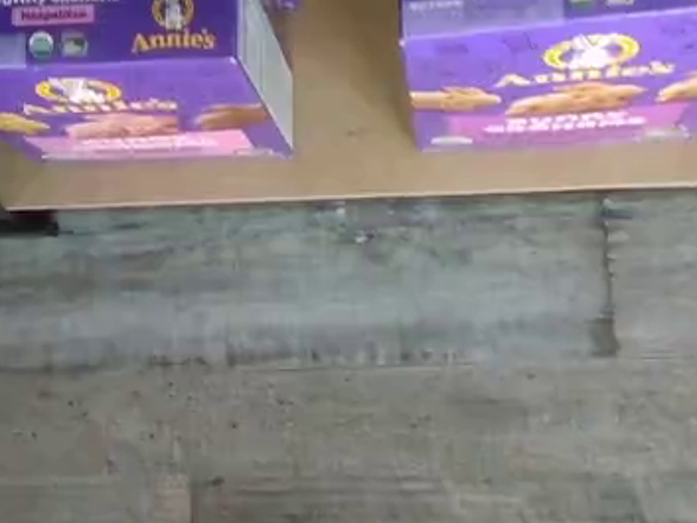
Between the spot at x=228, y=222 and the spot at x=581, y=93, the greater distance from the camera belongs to the spot at x=228, y=222.
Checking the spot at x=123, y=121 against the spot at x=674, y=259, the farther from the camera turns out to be the spot at x=674, y=259.
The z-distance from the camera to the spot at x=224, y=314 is 69.1 centimeters.
